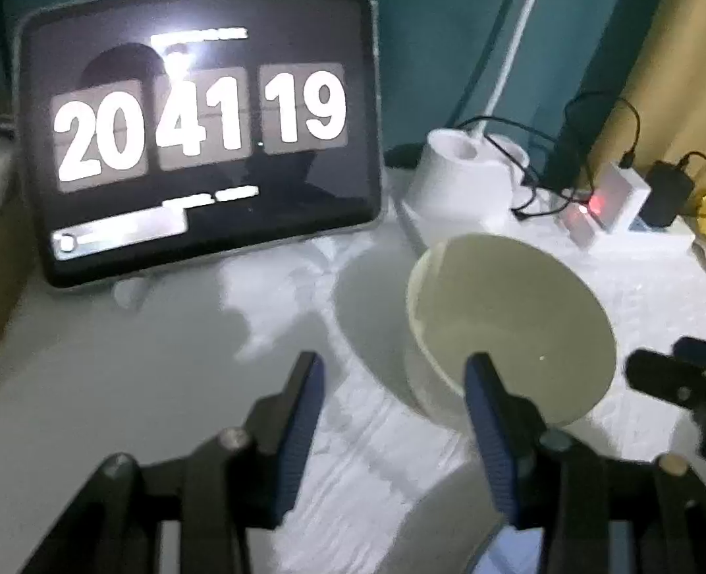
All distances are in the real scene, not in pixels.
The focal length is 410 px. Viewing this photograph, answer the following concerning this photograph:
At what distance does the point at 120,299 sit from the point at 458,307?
0.680 feet

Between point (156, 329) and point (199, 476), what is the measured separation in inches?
7.18

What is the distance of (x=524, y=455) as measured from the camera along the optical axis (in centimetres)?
7.0

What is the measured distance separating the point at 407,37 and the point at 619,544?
0.356m

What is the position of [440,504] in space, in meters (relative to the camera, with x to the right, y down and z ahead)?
(0.042, 0.111, 0.181)

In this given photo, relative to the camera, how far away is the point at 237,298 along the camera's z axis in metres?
0.248

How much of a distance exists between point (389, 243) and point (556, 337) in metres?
0.141

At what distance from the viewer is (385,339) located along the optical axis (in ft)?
0.806

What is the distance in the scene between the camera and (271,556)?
15.3cm

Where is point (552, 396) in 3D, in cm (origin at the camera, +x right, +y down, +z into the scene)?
(10.8, 6.2, 19.7)

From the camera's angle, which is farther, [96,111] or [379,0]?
[379,0]

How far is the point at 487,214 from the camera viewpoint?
0.310 meters

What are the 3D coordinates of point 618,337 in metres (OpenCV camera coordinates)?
(0.210, 0.043, 0.271)

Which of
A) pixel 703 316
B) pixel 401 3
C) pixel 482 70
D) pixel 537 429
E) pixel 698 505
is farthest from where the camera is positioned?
pixel 703 316

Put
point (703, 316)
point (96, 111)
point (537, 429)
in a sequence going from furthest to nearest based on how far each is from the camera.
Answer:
point (703, 316) → point (96, 111) → point (537, 429)

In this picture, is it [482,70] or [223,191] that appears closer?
[223,191]

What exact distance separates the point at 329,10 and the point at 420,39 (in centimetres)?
7.7

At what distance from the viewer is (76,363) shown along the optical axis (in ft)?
0.646

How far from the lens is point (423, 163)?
11.55 inches

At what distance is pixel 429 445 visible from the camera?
203 millimetres

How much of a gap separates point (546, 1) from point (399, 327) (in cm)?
27.5

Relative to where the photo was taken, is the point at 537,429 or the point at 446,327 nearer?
the point at 537,429

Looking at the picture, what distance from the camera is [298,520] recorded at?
0.168 meters
